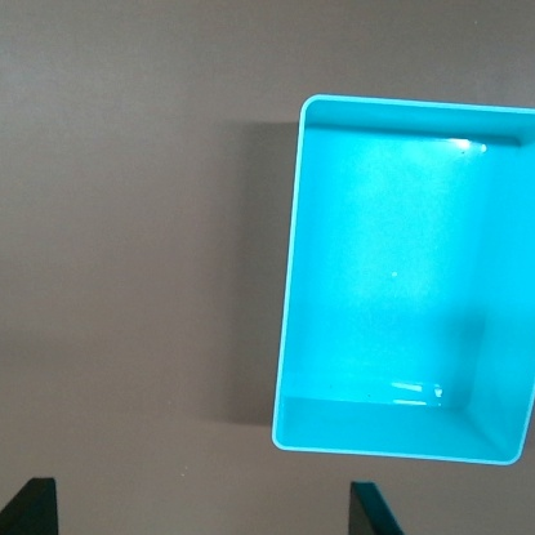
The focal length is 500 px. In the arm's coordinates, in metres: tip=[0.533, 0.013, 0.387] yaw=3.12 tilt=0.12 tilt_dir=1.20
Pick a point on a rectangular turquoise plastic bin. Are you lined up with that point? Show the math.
Rectangular turquoise plastic bin: at (436, 212)
Spot straight below the gripper: (241, 283)
Offset right in the image ≈ 0.202 m
Offset up in the image ≈ 0.074 m
Image right, in the arm's axes = (cos(yaw), sin(yaw)) = (cos(3.12), sin(3.12)) = (-1.000, 0.022)
Image up, in the arm's axes = (-sin(yaw), cos(yaw)) = (-0.022, -1.000)
Move = offset right * image right + offset up * image up = 0.202 * (-1.000, 0.022) + 0.074 * (-0.022, -1.000) = (-0.204, -0.070) m
Goal = tip + move = (0.533, 0.013) + (-0.204, -0.070) = (0.329, -0.057) m
Distance to move = sqrt((-0.204)^2 + (-0.070)^2) = 0.216 m
Lined up (within 0.02 m)? 0.216 >= 0.02, so no
